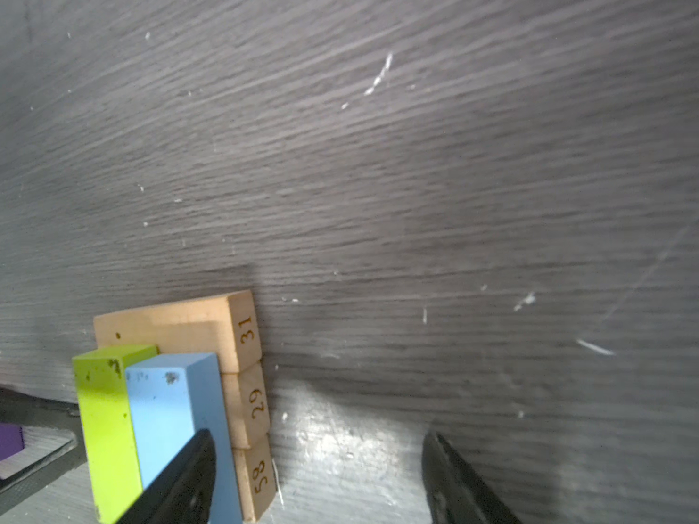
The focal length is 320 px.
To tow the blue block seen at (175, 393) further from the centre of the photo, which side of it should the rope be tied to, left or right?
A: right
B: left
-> B
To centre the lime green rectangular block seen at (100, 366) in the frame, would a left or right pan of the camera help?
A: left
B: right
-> A
